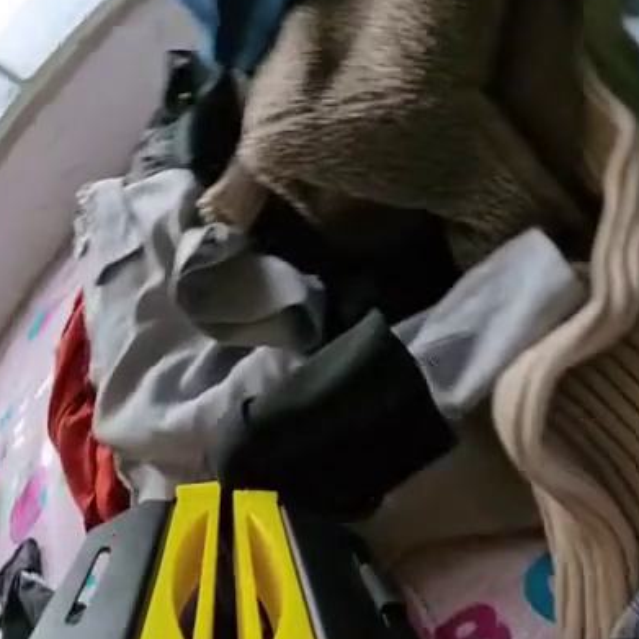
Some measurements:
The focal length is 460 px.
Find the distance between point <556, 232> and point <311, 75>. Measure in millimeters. 149 millimetres
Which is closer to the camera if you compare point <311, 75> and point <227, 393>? Point <311, 75>
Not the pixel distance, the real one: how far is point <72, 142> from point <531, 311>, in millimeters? 1689 millimetres
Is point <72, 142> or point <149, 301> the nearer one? Point <149, 301>
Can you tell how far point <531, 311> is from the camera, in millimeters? 192 millimetres
